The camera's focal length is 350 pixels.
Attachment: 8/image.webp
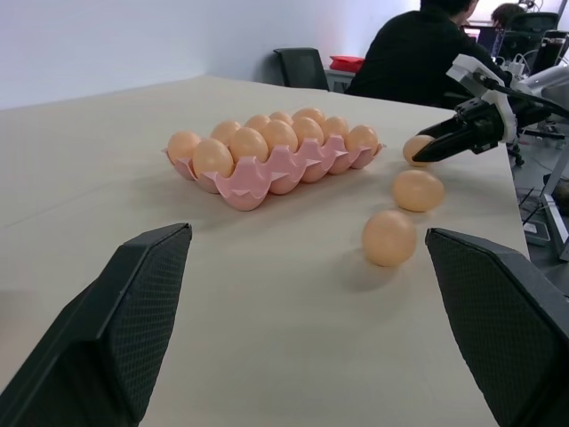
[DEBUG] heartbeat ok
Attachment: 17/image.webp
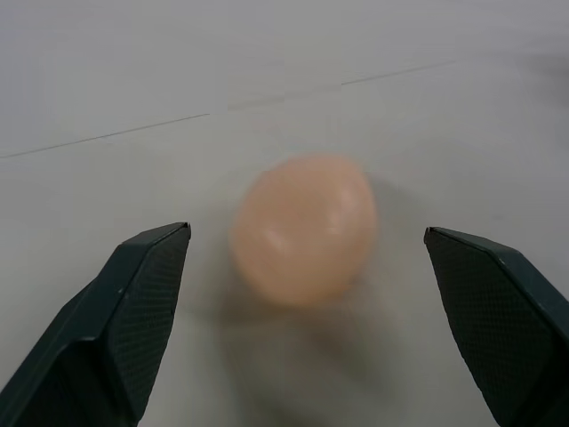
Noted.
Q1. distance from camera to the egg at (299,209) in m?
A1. 0.104 metres

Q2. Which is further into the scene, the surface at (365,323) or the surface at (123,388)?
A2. the surface at (365,323)

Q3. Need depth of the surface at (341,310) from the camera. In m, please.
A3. 0.113 metres

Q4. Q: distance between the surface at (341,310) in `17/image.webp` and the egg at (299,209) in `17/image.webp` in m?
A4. 0.037 metres

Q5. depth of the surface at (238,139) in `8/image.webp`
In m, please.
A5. 0.335 metres

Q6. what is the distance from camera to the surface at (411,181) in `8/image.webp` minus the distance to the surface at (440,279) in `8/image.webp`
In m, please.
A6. 0.211 metres

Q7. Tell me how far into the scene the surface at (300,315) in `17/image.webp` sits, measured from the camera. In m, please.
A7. 0.113 metres

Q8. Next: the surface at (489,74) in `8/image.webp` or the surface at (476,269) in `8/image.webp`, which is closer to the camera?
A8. the surface at (476,269) in `8/image.webp`

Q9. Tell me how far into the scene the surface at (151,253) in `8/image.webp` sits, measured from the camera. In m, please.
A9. 0.074 metres

